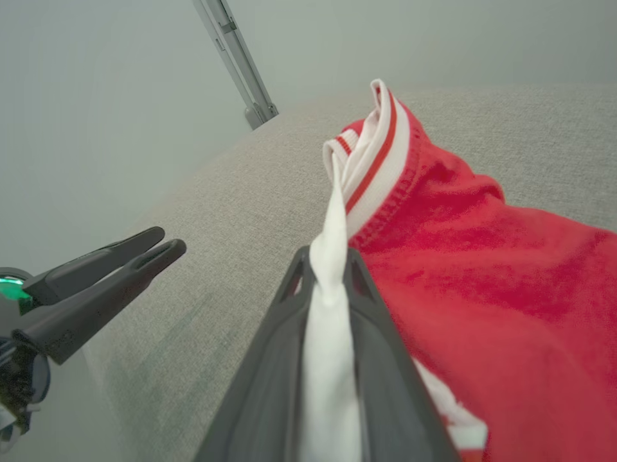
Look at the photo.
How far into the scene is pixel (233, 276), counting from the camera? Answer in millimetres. about 285 millimetres
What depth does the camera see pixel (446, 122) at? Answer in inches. about 13.5 inches
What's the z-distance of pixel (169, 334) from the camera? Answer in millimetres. about 272 millimetres
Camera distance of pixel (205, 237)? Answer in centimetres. about 36.0 centimetres
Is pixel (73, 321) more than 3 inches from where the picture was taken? yes
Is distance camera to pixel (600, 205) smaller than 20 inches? yes
